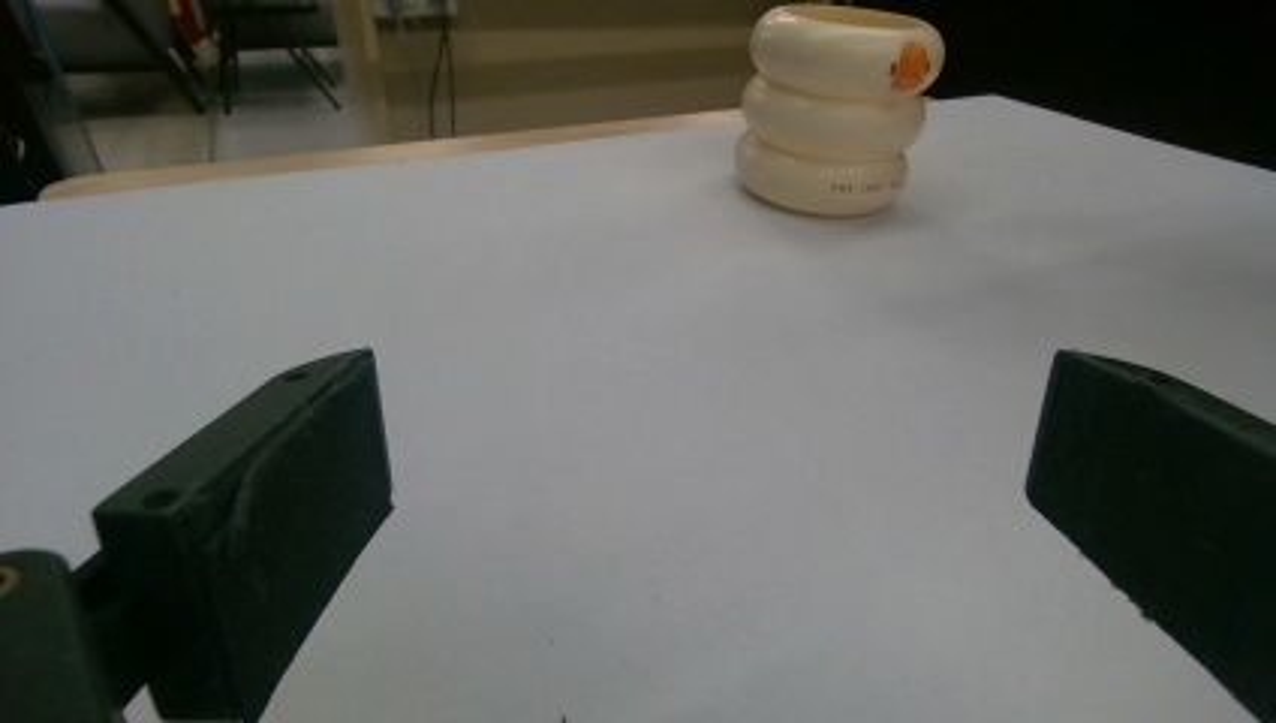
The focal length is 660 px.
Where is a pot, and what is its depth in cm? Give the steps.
Position in the image: (841, 112)
Endpoints: (745, 99), (921, 123)
Apparent span = √((921 - 745)² + (123 - 99)²) = 178 px
True span ≈ 9.6 cm
Depth = focal length × true span / apparent span = 660 × 9.6 / 178 = 35.6 cm
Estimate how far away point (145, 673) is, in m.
0.06
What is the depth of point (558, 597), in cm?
16.4
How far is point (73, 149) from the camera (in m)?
1.28
